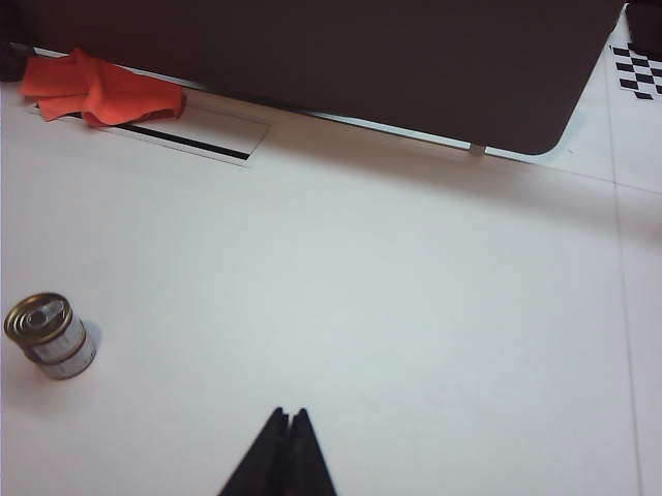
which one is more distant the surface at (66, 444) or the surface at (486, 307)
The surface at (486, 307).

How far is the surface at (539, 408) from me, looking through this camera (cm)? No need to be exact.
46 centimeters.

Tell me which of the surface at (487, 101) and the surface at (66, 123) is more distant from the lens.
The surface at (66, 123).

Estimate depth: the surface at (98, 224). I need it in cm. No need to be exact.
60 centimeters.

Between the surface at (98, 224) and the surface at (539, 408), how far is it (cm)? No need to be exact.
55 centimeters.

